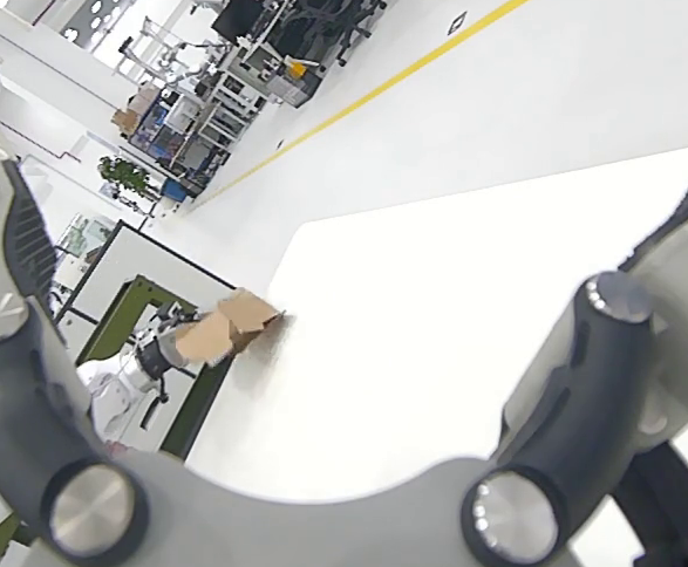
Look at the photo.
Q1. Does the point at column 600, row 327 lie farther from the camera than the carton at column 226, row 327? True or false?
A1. false

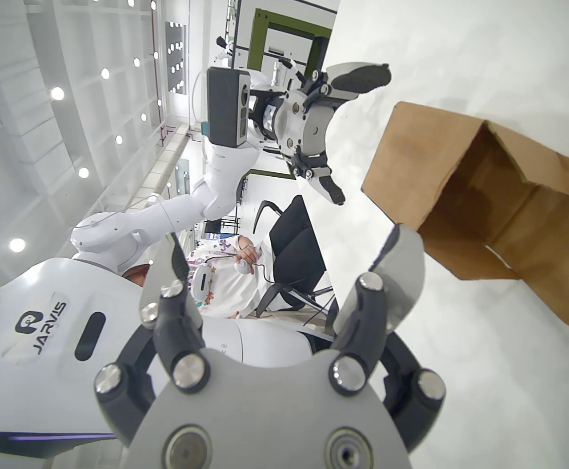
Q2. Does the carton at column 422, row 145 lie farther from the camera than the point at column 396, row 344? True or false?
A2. true

